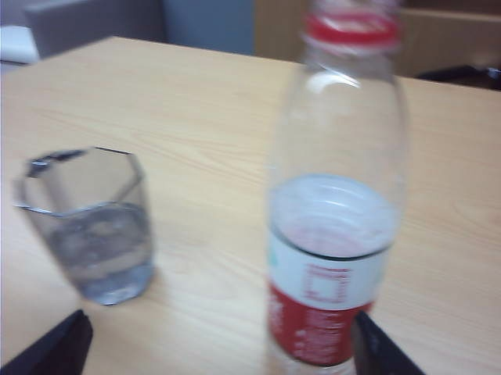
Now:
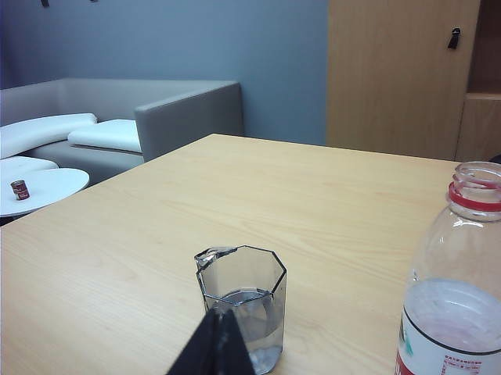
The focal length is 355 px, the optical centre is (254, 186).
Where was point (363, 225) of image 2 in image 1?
[270, 136]
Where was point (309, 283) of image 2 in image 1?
[201, 197]
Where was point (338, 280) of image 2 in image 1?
[234, 194]
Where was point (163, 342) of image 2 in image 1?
[8, 271]
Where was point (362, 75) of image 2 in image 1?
out of view
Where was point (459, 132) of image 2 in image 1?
hidden
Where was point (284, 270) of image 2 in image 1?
[140, 174]
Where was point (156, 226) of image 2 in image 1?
[24, 139]
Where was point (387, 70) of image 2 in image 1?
out of view
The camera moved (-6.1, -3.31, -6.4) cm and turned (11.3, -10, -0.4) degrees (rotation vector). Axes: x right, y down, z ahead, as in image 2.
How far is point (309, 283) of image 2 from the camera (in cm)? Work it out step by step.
In image 1: (201, 197)
Lens distortion: small
Without the rotation = (201, 197) rotated by (-11.3, 10, 0.4) degrees = (263, 268)
Shift in x = 263 - 309 = -46 px
Pixels from centre = 263 - 254 = 9 px
Depth = (focal length * move right - pixels from centre * move ahead) / shift = (355 * (-6.1) - 9 * (-6.4)) / (-46) = (-2165.5 - (-57.6)) / (-46) = -2107.9 / (-46) = 45.8 cm
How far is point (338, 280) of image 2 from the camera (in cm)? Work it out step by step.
In image 1: (234, 194)
Lens distortion: small
Without the rotation = (234, 194) rotated by (-11.3, 10, 0.4) degrees = (296, 266)
Shift in x = 296 - 338 = -42 px
Pixels from centre = 296 - 254 = 42 px
Depth = (focal length * move right - pixels from centre * move ahead) / shift = (355 * (-6.1) - 42 * (-6.4)) / (-42) = (-2165.5 - (-268.8)) / (-42) = -1896.7 / (-42) = 45.2 cm
